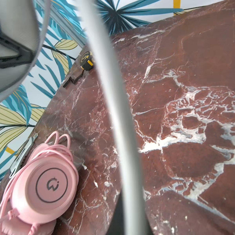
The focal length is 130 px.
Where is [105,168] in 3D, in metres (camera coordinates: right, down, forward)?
(-0.022, 0.092, 0.257)

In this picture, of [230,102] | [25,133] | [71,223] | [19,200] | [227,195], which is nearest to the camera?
[227,195]

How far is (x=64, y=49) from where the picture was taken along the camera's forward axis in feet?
2.226

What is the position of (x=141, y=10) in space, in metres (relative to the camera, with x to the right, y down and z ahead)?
(0.072, -0.301, 0.386)

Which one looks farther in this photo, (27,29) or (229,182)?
(27,29)

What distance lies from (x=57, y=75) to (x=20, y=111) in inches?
8.63

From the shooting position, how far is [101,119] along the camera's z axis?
0.330 m

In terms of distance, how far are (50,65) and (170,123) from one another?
647 mm

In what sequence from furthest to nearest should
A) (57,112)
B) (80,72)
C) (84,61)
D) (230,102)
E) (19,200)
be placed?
1. (80,72)
2. (57,112)
3. (84,61)
4. (19,200)
5. (230,102)

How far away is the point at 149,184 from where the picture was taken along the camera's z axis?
0.193 metres

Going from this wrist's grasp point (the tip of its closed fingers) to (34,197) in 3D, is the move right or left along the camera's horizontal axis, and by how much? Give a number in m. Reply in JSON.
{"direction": "left", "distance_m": 0.134}

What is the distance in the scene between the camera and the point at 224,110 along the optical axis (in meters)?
0.168

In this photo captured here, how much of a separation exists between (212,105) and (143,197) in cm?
15.9

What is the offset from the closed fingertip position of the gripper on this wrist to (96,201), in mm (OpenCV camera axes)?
(-43, 90, 145)

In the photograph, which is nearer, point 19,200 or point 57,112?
point 19,200

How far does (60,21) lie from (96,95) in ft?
1.549

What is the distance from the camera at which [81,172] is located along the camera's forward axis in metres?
0.294

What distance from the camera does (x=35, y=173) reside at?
232mm

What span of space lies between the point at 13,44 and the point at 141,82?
219 millimetres

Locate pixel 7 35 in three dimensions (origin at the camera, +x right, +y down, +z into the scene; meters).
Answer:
(-0.133, -0.094, 0.171)

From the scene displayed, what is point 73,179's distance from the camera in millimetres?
267

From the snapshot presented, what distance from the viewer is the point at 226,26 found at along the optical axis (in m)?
0.215

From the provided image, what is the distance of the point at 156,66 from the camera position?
0.284m

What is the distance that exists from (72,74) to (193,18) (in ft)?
1.583

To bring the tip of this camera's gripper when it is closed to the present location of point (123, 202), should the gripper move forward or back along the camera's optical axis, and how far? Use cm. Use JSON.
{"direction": "back", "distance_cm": 1.9}

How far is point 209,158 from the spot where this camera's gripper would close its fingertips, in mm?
126

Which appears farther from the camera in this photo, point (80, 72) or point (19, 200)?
point (80, 72)
